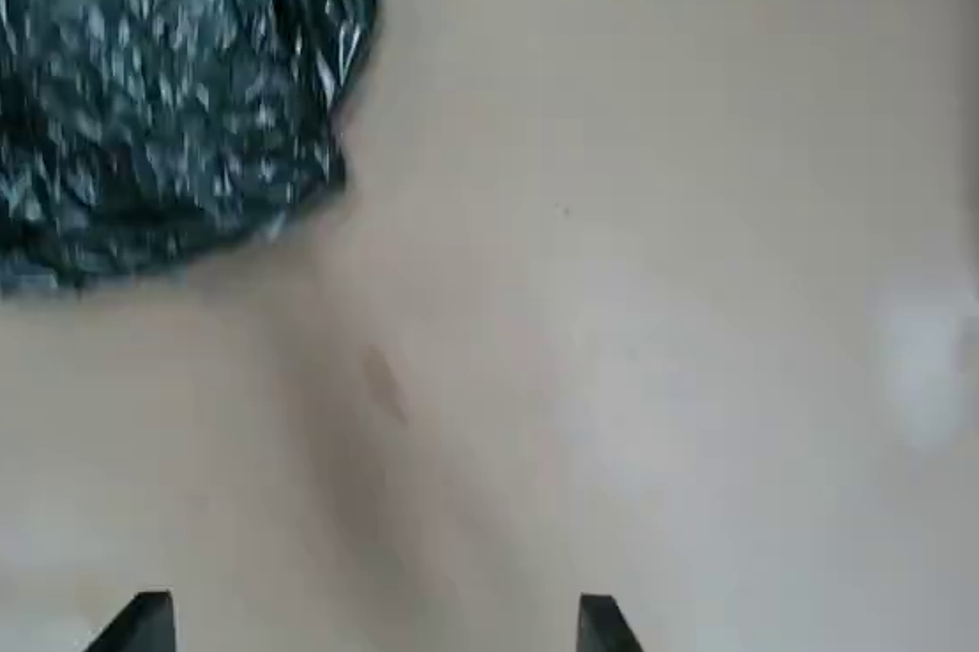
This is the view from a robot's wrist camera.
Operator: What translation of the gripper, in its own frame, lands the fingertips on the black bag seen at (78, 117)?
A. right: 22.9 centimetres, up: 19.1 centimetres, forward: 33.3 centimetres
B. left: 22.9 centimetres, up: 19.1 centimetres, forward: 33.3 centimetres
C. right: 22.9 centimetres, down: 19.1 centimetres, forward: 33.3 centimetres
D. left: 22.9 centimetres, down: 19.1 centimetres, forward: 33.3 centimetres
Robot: B
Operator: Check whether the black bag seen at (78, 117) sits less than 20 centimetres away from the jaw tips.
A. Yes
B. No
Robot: B
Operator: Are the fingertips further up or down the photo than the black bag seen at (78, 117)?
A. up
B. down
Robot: B
